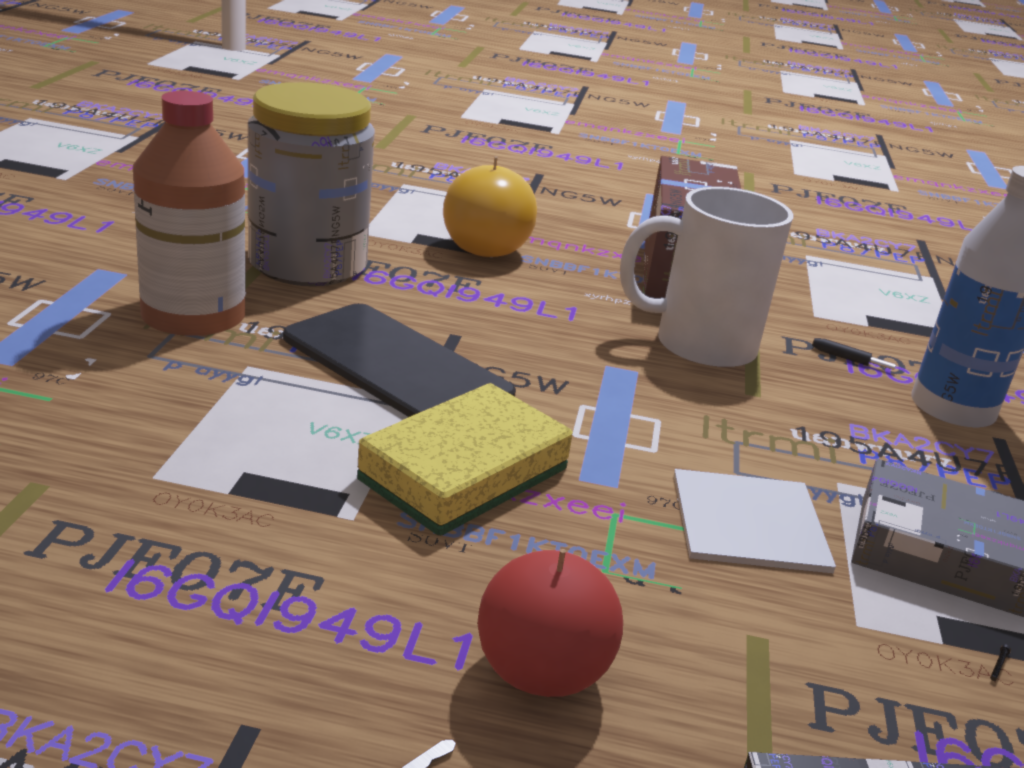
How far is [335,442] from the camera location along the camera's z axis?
621 mm

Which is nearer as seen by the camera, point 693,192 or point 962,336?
point 962,336

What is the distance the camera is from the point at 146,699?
0.444 metres

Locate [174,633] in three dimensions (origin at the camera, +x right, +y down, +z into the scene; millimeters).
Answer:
(-146, 108, 477)

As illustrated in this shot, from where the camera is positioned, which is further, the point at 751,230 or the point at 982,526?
the point at 751,230

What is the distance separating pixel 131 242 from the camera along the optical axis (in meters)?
0.820

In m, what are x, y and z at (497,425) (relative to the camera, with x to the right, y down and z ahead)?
(-0.008, 0.023, 0.606)

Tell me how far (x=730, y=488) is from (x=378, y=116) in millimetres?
698

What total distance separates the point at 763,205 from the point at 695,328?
0.100 m

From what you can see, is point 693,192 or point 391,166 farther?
point 391,166

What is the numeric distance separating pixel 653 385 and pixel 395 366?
0.170 meters

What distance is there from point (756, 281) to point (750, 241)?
0.031 meters

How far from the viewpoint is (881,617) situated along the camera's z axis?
543 millimetres

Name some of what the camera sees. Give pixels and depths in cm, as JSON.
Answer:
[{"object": "plug", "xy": [848, 353], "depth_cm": 78.4}, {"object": "sponge", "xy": [463, 457], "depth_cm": 57.5}]

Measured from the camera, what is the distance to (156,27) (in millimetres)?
1384

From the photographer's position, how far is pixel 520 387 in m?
0.699

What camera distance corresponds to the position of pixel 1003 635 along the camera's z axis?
21.33 inches

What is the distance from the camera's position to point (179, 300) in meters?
0.694
